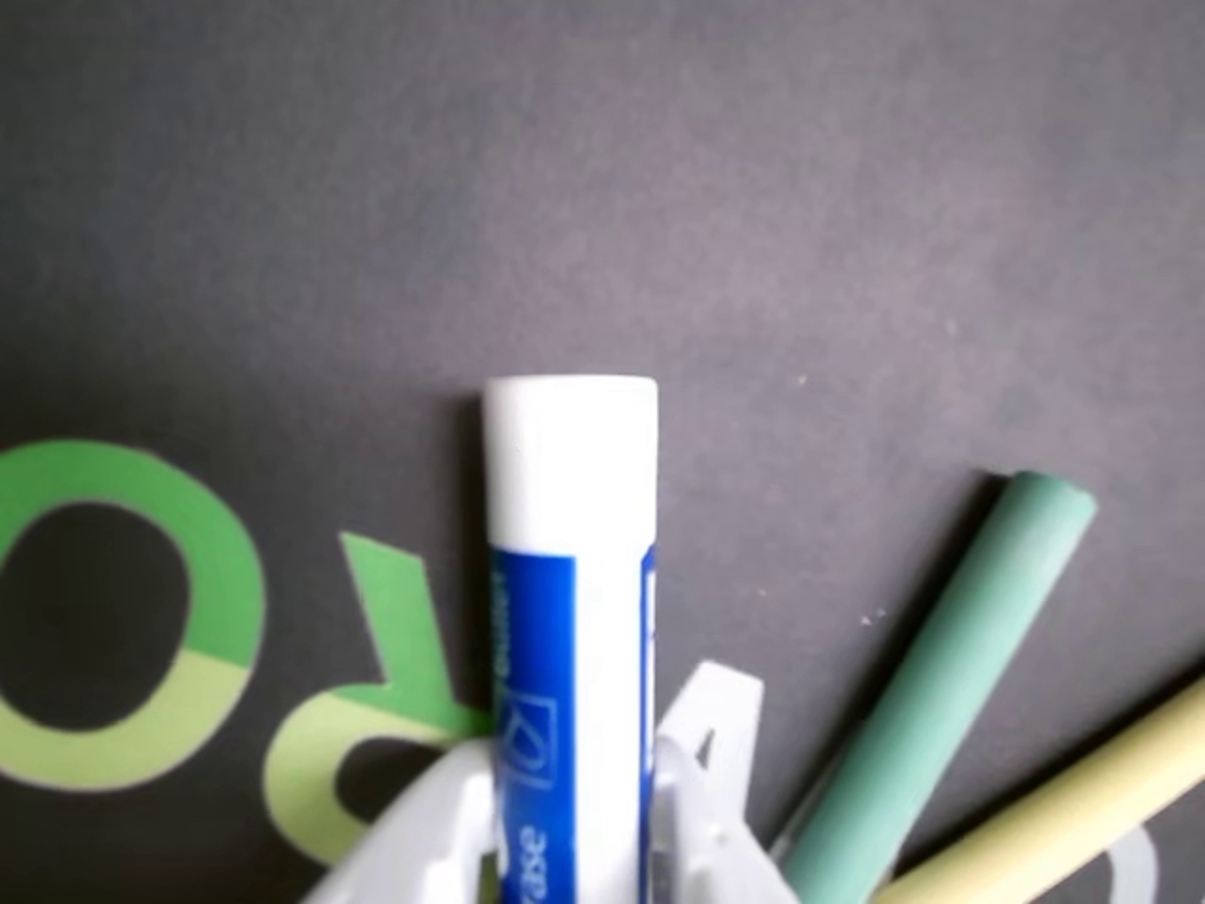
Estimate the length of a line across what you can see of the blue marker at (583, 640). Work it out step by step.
Actual size ≈ 1.7 cm
Opposite edges: (494, 640), (652, 640)
Size in pixels = 652 - 494 = 158 px
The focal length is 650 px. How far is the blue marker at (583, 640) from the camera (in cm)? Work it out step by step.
Distance from the camera = focal length * actual size / size in pixels = 650 * 1.7 / 158 = 7.0 cm
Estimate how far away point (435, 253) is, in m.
0.076
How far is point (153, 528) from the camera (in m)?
0.074
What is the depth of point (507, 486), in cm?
6.6
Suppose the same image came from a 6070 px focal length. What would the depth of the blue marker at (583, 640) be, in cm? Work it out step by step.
Distance from the camera = focal length * actual size / size in pixels = 6070 * 1.7 / 158 = 65.3 cm
